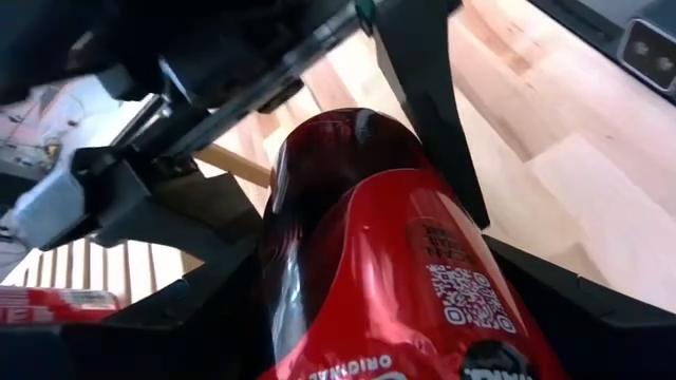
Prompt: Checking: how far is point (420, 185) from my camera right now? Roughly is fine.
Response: 8cm

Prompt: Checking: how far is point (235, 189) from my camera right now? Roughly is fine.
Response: 15cm

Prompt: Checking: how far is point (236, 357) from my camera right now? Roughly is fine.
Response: 8cm

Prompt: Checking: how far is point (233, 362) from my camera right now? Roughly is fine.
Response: 8cm

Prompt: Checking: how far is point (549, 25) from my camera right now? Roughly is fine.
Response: 30cm

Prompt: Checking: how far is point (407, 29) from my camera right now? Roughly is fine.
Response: 9cm

